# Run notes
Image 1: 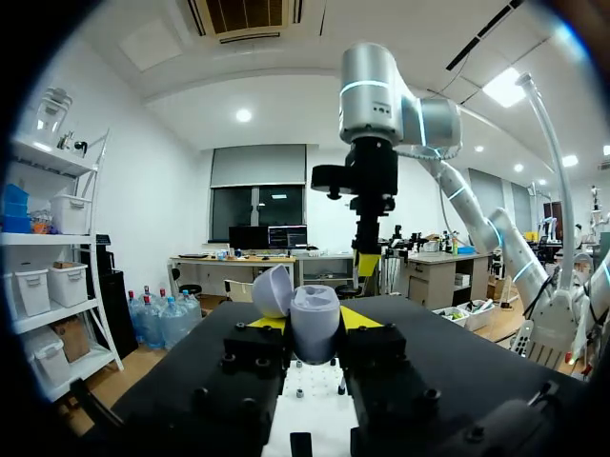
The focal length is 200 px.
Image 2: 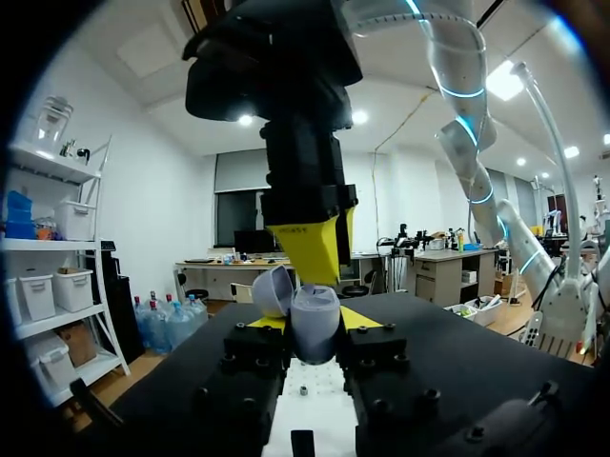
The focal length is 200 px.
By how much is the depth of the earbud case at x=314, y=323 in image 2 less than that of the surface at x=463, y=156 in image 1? 267 centimeters
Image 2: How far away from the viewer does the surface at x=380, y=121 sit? 221 centimeters
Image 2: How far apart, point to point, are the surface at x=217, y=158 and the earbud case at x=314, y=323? 355 centimeters
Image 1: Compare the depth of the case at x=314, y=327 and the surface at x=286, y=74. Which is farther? the surface at x=286, y=74
